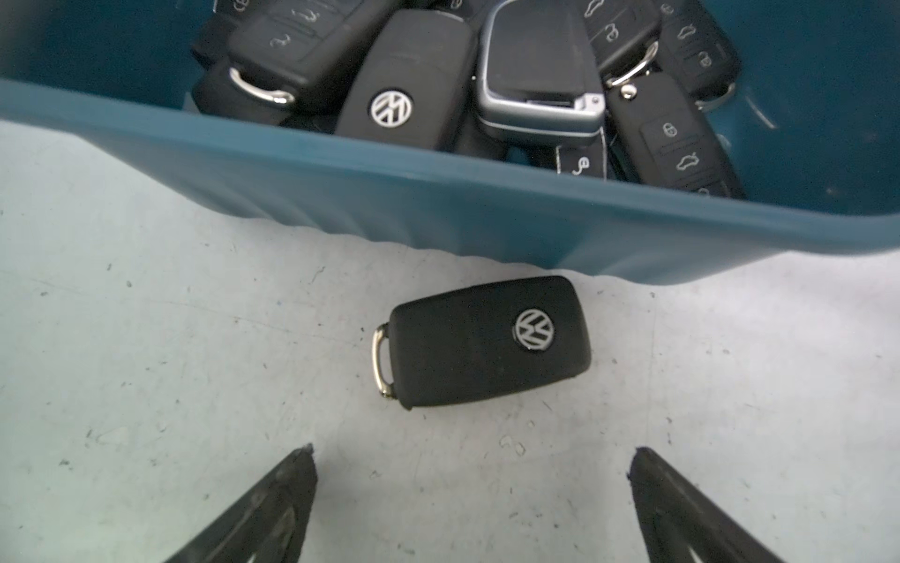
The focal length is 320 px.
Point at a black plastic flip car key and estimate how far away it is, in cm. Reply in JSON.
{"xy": [404, 104], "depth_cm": 8.8}
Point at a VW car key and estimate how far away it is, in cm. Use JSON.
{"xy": [539, 88], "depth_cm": 9.1}
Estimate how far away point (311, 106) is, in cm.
9.4
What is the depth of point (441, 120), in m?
0.088
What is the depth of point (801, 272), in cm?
11.7
